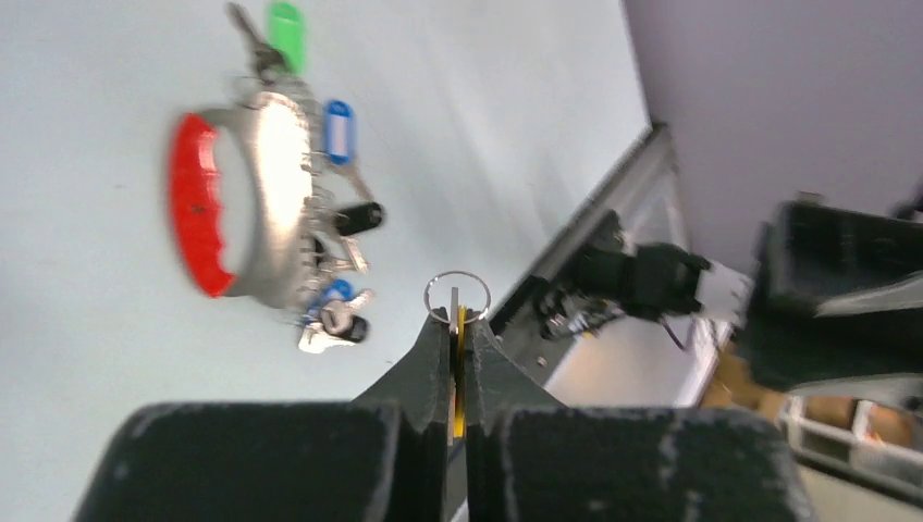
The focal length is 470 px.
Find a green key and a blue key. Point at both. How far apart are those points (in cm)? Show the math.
Green key: pixel (285, 24), depth ≈ 32.4 cm
Blue key: pixel (340, 128), depth ≈ 36.3 cm
Offset across the image ≈ 6.8 cm
Depth offset = 36.3 - 32.4 = 3.9 cm
Distance = sqrt(offset across the image^2 + depth offset^2) = sqrt(6.8^2 + 3.9^2) = 7.8 cm
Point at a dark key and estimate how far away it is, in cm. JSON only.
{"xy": [359, 218], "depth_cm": 38.3}
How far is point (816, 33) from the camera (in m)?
0.55
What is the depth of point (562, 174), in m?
0.57
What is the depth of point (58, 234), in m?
0.26
